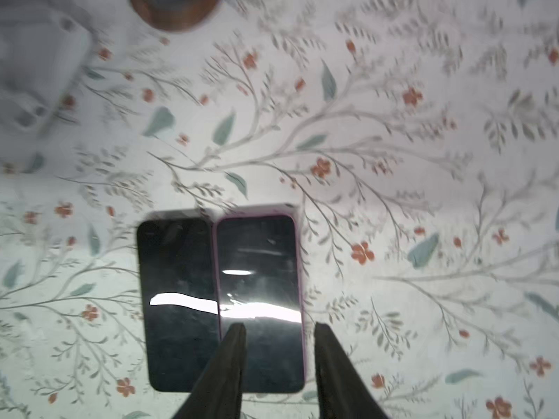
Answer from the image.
Question: What's the camera's distance to the surface at 477,36?
Answer: Close to 7.2 inches.

Question: what is distance between the surface at 532,235 and the surface at 474,137
Answer: 3.4 inches

Question: Looking at this photo, what's the depth of the surface at 254,149?
Answer: Approximately 8.0 inches.

Question: Please verify whether the lens is less than 4 inches from the surface at 353,259. (yes/no)
Answer: No.

Question: Give an estimate of the distance between the surface at 254,149 and the surface at 457,165.
Answer: It comes to 6.6 inches.

